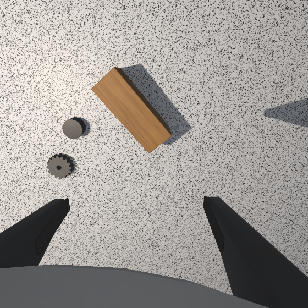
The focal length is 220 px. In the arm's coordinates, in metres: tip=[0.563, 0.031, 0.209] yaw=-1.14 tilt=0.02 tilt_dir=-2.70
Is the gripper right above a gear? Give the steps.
Gear: at (60, 165)
Spot straight below the gripper: (148, 118)
Gap right in the picture: about -0.163 m
Gap up in the picture: about -0.094 m
Picture right, in the arm's axes = (cos(yaw), sin(yaw)) = (cos(-1.14), sin(-1.14)) = (0.418, -0.909)
Picture up, in the arm's axes = (-sin(yaw), cos(yaw)) = (0.909, 0.418)
Move = gap right * picture right + gap up * picture up = -0.163 * (0.418, -0.909) + (-0.094) * (0.909, 0.418) = (-0.154, 0.109) m
Target = tip + move = (0.563, 0.031) + (-0.154, 0.109) = (0.409, 0.140) m
Length of the move = sqrt((-0.154)^2 + 0.109^2) = 0.189 m
Lined up (within 0.02 m)? 0.189 >= 0.02, so no
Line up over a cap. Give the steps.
Cap: at (74, 127)
Spot straight below the gripper: (148, 118)
Gap right in the picture: about -0.121 m
Gap up in the picture: about -0.021 m
Picture right, in the arm's axes = (cos(yaw), sin(yaw)) = (cos(-1.14), sin(-1.14)) = (0.418, -0.909)
Picture up, in the arm's axes = (-sin(yaw), cos(yaw)) = (0.909, 0.418)
Move = gap right * picture right + gap up * picture up = -0.121 * (0.418, -0.909) + (-0.021) * (0.909, 0.418) = (-0.070, 0.101) m
Target = tip + move = (0.563, 0.031) + (-0.070, 0.101) = (0.493, 0.132) m
Length of the move = sqrt((-0.070)^2 + 0.101^2) = 0.123 m
Lined up before moving (within 0.02 m)? 0.123 >= 0.02, so no
